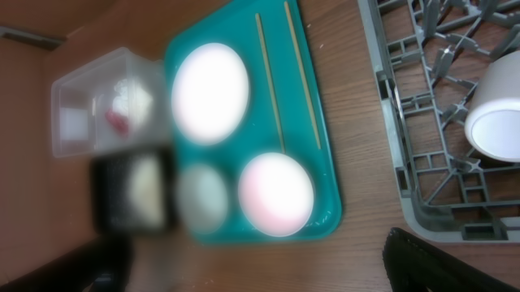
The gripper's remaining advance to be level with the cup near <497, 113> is 12.3cm.
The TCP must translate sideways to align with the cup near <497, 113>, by 18.5cm right.
